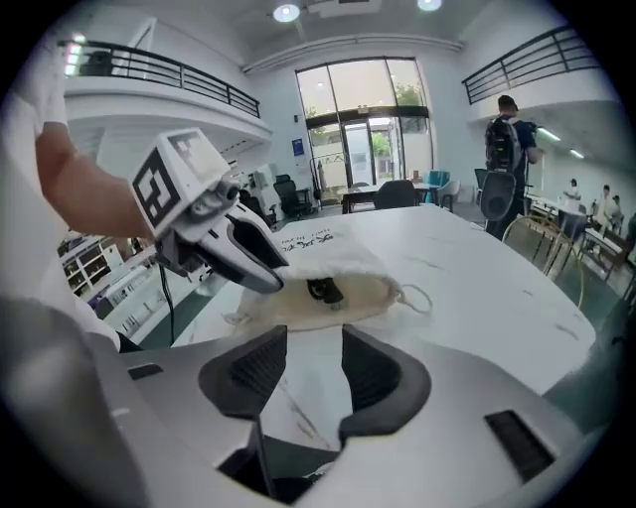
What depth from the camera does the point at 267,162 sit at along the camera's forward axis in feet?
13.036

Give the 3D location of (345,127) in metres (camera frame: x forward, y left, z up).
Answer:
(3.480, -0.838, 3.464)

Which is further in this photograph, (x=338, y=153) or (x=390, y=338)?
(x=338, y=153)

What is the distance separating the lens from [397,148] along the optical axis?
3450 mm

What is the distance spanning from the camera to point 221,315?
243 millimetres

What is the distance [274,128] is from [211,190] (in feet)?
16.187

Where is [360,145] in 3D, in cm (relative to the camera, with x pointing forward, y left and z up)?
(365.9, -126.9, 299.5)

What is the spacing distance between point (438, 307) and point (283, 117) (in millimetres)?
5104

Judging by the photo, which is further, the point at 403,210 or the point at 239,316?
the point at 403,210

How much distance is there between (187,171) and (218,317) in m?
0.250

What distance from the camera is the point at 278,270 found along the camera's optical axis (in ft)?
0.649

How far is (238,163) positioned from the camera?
4.037 meters

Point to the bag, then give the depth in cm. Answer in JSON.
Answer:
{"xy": [333, 265], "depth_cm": 20.5}

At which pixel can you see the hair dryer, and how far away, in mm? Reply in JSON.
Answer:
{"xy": [323, 291], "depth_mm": 208}

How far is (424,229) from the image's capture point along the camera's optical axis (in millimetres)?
385

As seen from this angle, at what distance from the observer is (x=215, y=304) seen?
27.6 centimetres

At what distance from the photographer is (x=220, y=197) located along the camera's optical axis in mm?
145

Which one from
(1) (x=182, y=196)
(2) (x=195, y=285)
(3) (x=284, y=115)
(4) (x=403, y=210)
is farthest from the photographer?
(3) (x=284, y=115)

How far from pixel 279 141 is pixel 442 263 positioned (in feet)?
15.838
